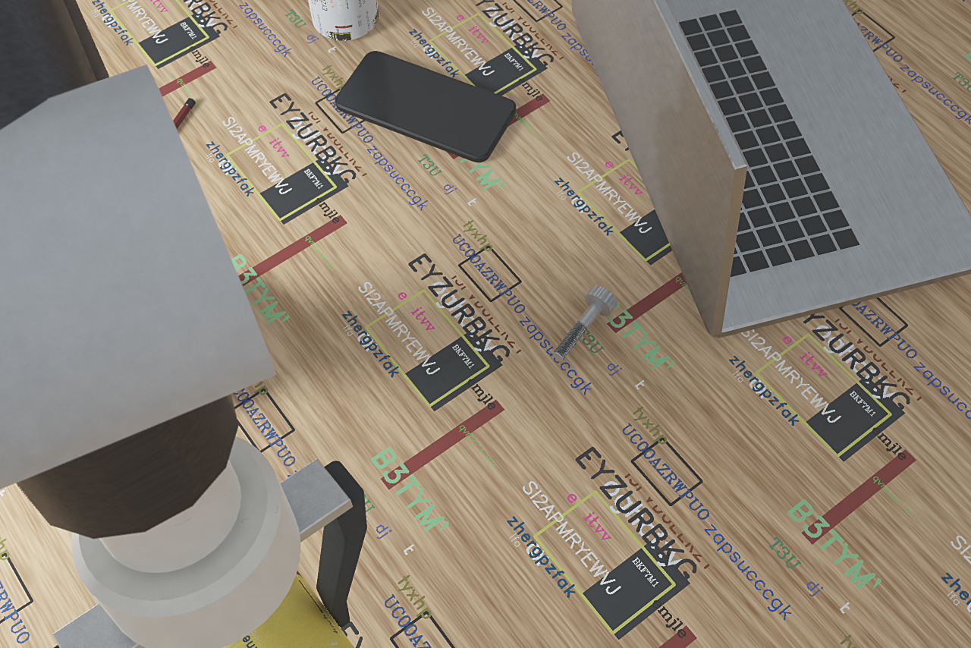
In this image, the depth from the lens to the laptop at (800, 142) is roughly 38 in.
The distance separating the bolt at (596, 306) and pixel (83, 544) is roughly 22 in.
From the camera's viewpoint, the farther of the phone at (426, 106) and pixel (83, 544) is the phone at (426, 106).
